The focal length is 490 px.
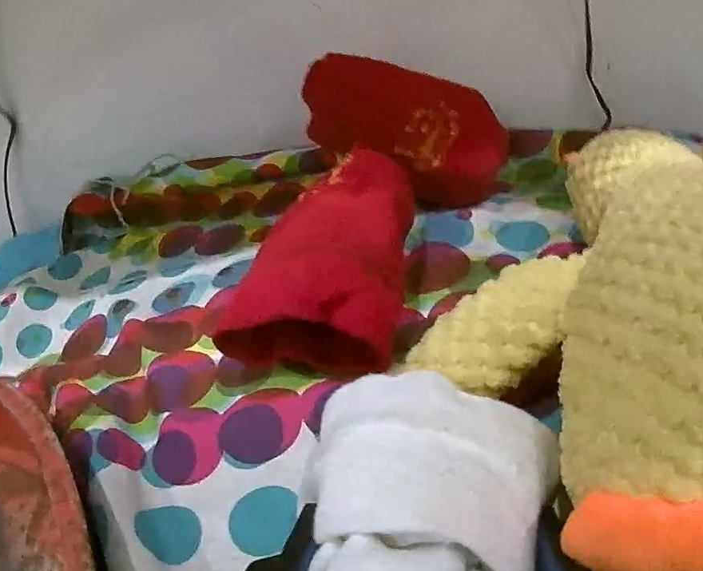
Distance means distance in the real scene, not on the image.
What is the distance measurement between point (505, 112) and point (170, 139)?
7.94 inches

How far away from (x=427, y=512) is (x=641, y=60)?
0.928ft

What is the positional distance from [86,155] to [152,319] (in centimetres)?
14.7

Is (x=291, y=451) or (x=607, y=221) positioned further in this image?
(x=291, y=451)

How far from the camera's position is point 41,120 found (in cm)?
27.1

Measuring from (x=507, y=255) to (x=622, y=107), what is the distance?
0.15 meters

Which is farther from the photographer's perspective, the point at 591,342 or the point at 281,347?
the point at 281,347

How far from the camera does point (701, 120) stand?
0.822ft

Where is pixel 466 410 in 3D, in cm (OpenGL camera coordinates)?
(2.6, -2.8, -10.6)

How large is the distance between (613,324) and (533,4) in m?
0.21

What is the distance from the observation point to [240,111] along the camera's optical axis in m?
0.28

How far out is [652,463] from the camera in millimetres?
73

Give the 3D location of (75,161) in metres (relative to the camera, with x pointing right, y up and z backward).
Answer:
(-0.190, 0.092, -0.292)

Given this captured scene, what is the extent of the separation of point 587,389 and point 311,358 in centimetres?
10.5

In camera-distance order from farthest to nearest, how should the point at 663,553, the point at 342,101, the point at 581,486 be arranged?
the point at 342,101
the point at 581,486
the point at 663,553

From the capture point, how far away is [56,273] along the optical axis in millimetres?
286

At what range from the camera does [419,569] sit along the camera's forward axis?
79 mm

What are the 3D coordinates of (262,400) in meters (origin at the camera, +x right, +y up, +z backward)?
(-0.033, -0.041, -0.175)

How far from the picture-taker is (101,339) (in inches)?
9.16

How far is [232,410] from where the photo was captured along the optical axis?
175 millimetres

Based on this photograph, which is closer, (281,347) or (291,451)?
(291,451)

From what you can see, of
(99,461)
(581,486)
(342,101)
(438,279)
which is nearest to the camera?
(581,486)

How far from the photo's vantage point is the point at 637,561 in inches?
2.54
